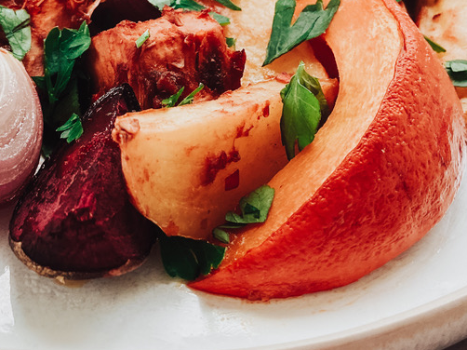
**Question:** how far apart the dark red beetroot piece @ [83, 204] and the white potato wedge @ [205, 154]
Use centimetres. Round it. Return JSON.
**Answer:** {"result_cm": 3}

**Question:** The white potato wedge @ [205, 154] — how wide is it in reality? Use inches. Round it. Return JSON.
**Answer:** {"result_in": 1}

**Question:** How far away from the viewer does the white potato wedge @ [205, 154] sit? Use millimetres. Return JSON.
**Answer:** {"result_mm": 320}

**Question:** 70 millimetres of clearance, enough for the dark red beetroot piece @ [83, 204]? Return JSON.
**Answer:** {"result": true}

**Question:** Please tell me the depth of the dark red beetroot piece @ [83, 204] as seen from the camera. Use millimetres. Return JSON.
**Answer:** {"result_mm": 320}

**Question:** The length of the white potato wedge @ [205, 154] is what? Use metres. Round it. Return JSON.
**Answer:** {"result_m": 0.06}

